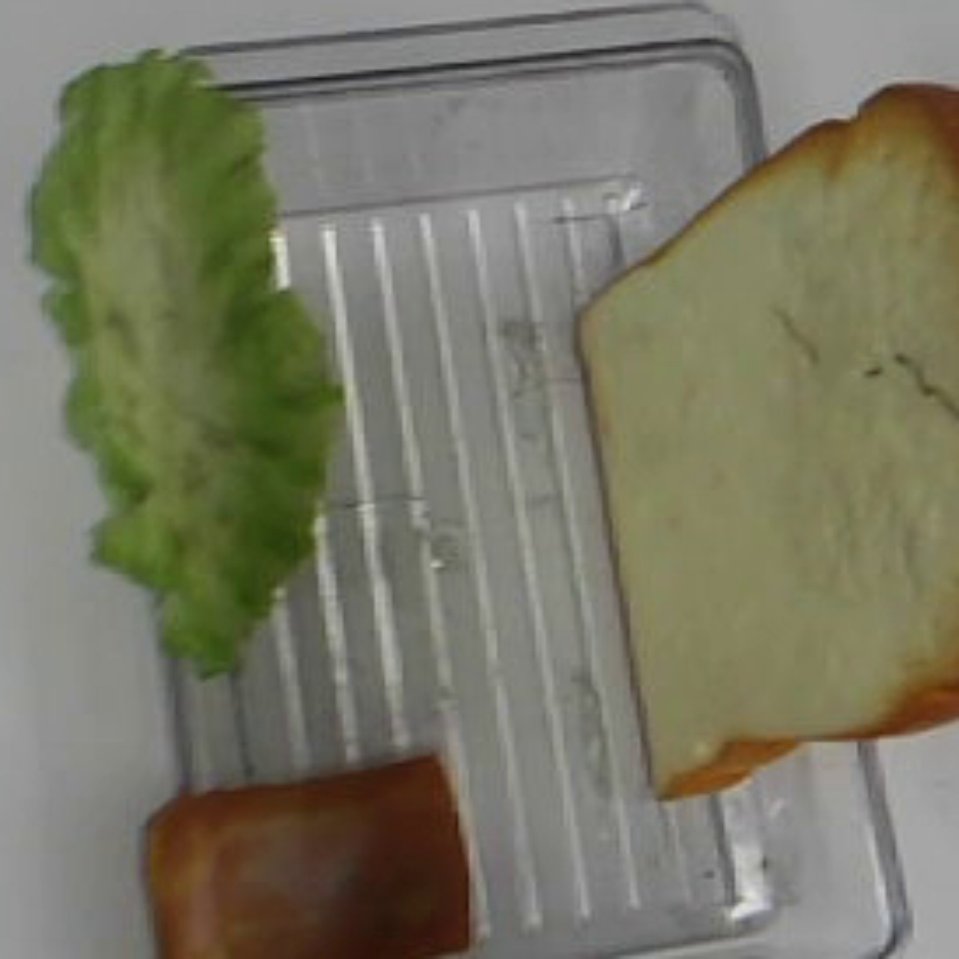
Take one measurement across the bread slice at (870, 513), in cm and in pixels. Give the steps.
Physical span ≈ 10.2 cm
Opposite edges: (807, 134), (906, 728)
Span in pixels = √((906 - 807)² + (728 - 134)²) = 602 px
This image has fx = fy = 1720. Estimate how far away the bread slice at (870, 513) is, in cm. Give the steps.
Depth = focal length · physical span / span in pixels = 1720 · 10.2 / 602 = 29.1 cm
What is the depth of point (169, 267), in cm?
33.7
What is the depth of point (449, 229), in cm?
39.1
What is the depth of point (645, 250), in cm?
39.4
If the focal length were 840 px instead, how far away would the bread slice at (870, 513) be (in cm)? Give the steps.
Depth = focal length · physical span / span in pixels = 840 · 10.2 / 602 = 14.2 cm
